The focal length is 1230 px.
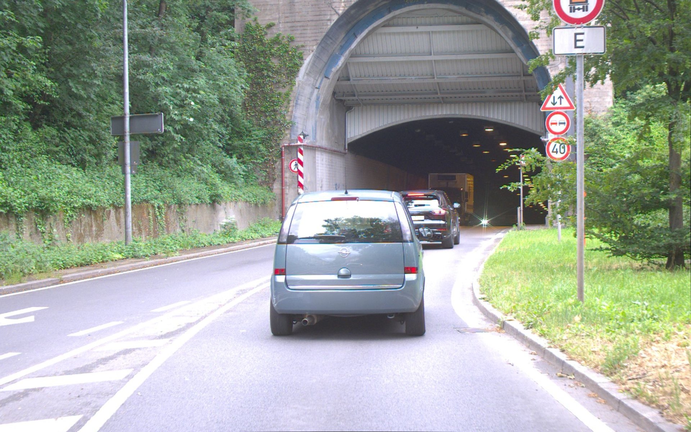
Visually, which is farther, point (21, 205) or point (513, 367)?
point (21, 205)

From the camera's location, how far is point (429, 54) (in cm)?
5501

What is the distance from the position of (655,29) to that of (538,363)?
8257mm

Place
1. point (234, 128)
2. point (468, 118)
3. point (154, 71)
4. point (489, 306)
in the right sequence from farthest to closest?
point (468, 118), point (234, 128), point (154, 71), point (489, 306)

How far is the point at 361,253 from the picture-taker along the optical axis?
12374 millimetres

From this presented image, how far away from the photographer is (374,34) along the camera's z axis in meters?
53.5

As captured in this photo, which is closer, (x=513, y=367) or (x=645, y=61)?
(x=513, y=367)

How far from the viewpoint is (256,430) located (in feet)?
27.0

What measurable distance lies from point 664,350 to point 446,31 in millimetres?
44646

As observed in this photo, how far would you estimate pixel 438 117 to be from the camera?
197 ft

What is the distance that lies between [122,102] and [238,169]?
1067 cm

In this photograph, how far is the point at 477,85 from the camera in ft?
186

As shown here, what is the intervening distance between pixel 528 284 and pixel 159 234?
1803 centimetres

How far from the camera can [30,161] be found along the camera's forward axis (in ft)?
95.3

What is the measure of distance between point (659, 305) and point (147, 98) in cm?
2566

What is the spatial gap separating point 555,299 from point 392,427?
24.5 ft

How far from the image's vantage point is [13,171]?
27024mm

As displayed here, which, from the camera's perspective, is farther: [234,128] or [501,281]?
[234,128]

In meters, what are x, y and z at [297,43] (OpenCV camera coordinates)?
(-1.91, -6.99, 51.57)

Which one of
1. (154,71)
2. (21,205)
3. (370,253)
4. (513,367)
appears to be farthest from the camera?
(154,71)

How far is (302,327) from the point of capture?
12.9 m

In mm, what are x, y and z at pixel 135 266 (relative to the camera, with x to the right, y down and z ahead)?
(-4397, 1153, 26068)

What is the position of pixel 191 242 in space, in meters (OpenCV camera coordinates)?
(-4.22, 0.86, 34.25)
